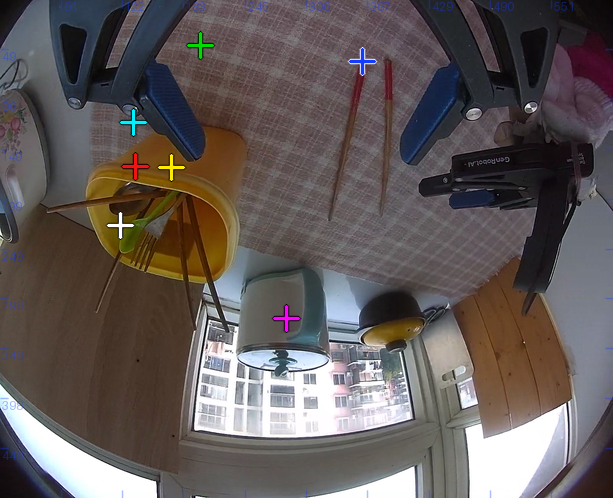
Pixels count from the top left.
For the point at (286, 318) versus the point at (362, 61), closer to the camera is the point at (362, 61).
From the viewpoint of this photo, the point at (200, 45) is 17.2 centimetres away.
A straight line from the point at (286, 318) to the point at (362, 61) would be 36.0 centimetres long.
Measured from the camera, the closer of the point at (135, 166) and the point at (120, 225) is the point at (135, 166).
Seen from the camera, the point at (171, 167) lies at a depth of 15.0 centimetres.
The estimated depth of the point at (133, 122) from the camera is 22.0 centimetres.
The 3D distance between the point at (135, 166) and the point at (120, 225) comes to 10.0 centimetres.
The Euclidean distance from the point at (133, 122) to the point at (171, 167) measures 16.9 centimetres.
